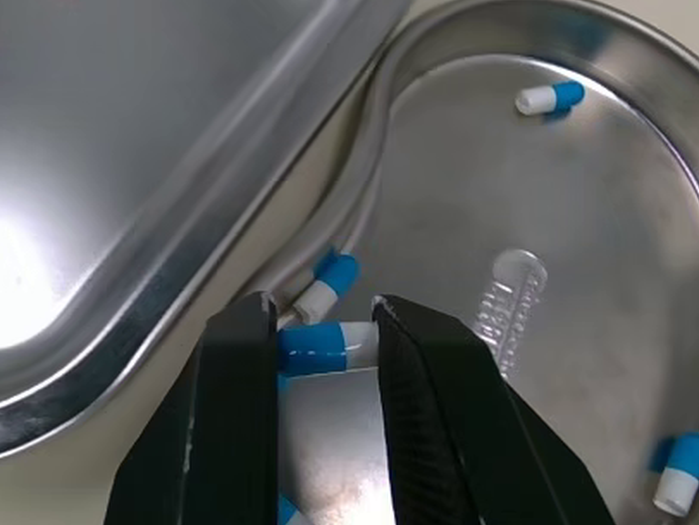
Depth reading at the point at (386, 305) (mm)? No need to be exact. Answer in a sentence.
From the viewpoint of this photo, the point at (386, 305) is 97 mm away.
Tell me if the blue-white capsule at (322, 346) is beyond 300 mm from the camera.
no
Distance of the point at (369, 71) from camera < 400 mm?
yes
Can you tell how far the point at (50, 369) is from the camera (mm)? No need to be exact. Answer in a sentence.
The camera depth at the point at (50, 369) is 126 mm.
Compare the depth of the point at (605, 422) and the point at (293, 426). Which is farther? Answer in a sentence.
Seen from the camera, of the point at (605, 422) and the point at (293, 426) the further one is the point at (605, 422).
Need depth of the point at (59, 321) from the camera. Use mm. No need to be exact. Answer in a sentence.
The point at (59, 321) is at a depth of 149 mm.
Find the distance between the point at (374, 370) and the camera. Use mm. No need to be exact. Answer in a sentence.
The camera depth at the point at (374, 370) is 156 mm.
